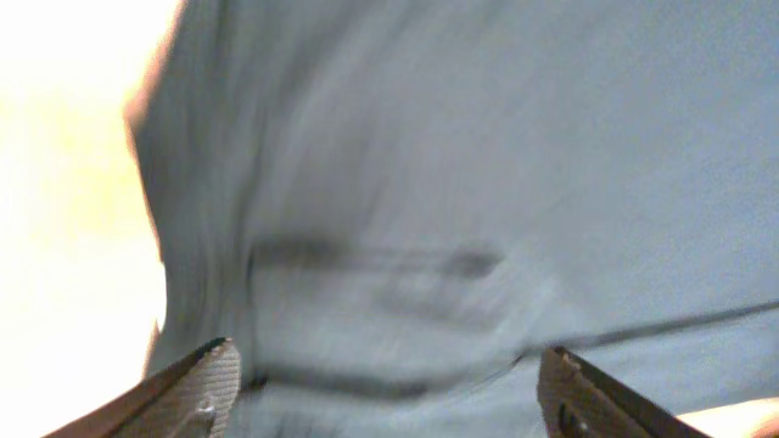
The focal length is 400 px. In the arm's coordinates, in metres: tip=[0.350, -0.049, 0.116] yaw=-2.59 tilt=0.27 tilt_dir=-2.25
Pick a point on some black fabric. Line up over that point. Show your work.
Black fabric: at (460, 180)
Spot straight below the gripper: (327, 198)
Error right in the picture ≈ 0.077 m
Error up in the picture ≈ 0.005 m
Picture right, in the arm's axes = (cos(yaw), sin(yaw)) = (cos(-2.59), sin(-2.59)) = (-0.852, -0.524)
Picture up, in the arm's axes = (-sin(yaw), cos(yaw)) = (0.524, -0.852)
Move = error right × picture right + error up × picture up = 0.077 × (-0.852, -0.524) + 0.005 × (0.524, -0.852) = (-0.063, -0.045) m
New position = tip + move = (0.350, -0.049) + (-0.063, -0.045) = (0.287, -0.094) m
Length of the move = √((-0.063)² + (-0.045)²) = 0.077 m
Lined up already (within 0.02 m)? 0.077 ≥ 0.02, so no
